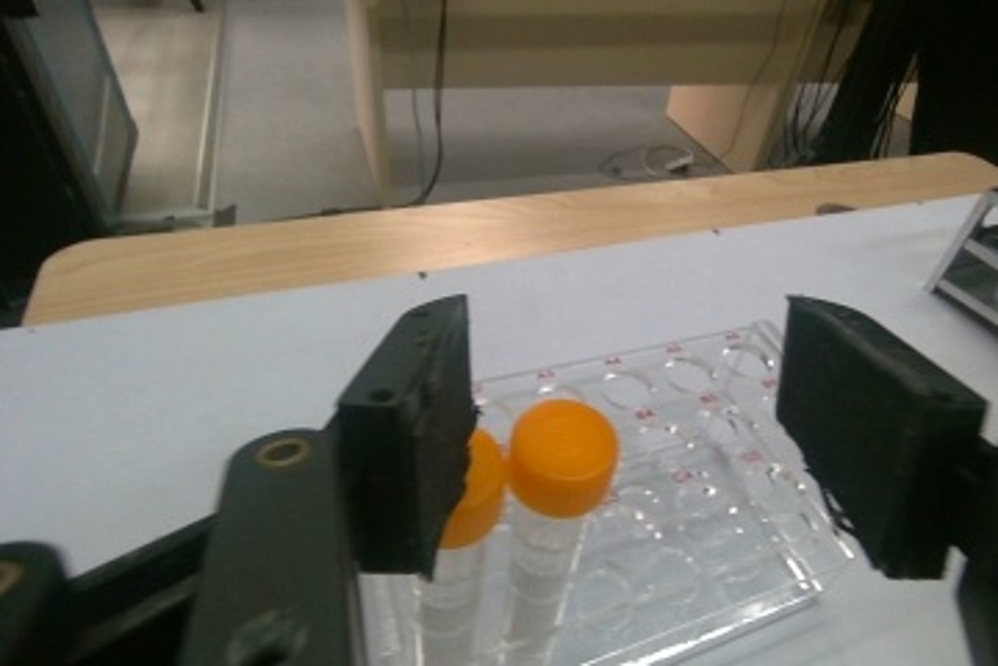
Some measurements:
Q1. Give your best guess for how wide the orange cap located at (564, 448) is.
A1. ~1.9 cm.

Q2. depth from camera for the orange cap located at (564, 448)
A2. ~11.1 cm.

